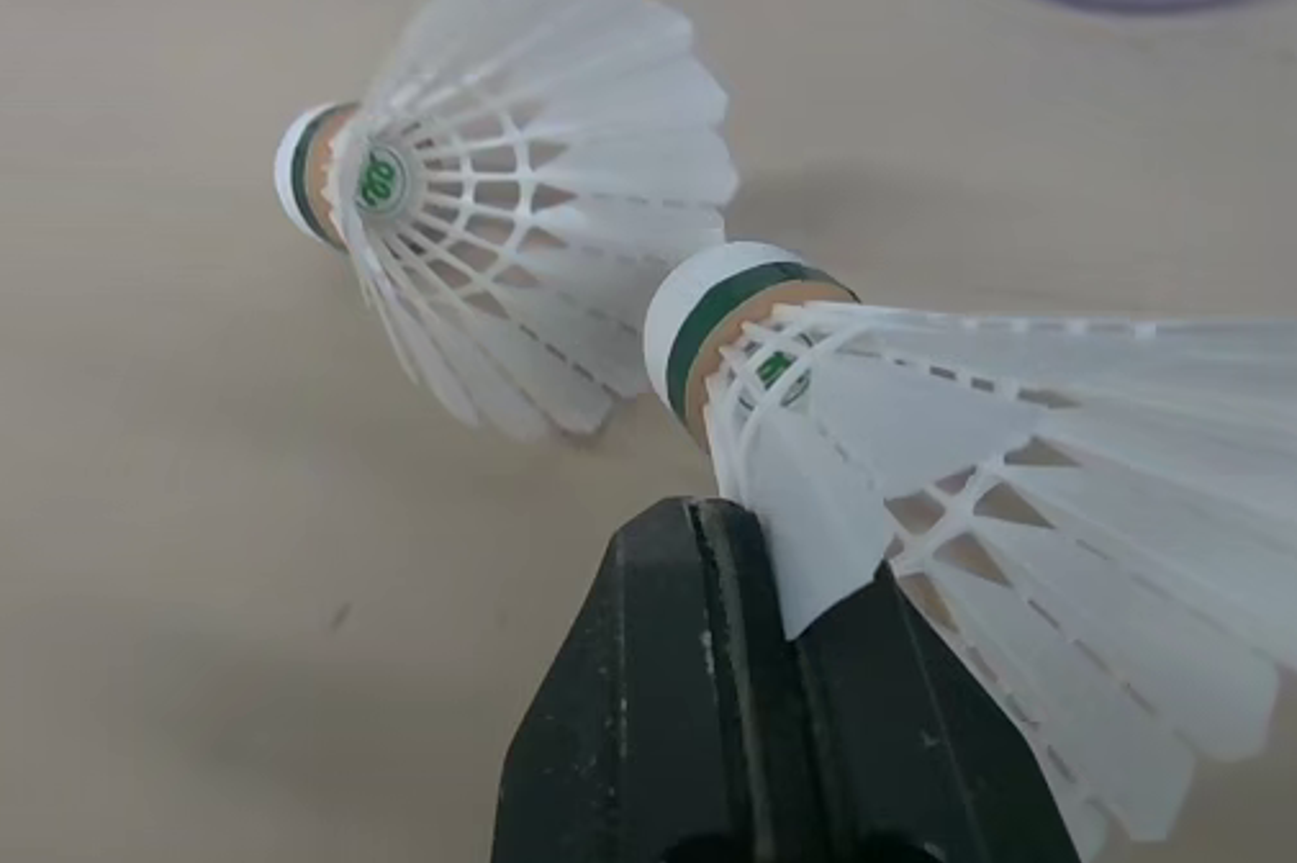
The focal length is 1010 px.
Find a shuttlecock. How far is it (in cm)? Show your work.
Location: (530, 165)
Edges: (388, 328), (692, 56)
Apparent span = √((692 - 388)² + (328 - 56)²) = 408 px
Real span ≈ 6.5 cm
Depth = focal length · real span / apparent span = 1010 · 6.5 / 408 = 16.1 cm
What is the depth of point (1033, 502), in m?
0.10
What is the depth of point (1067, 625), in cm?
10.0
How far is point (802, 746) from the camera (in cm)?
6.2
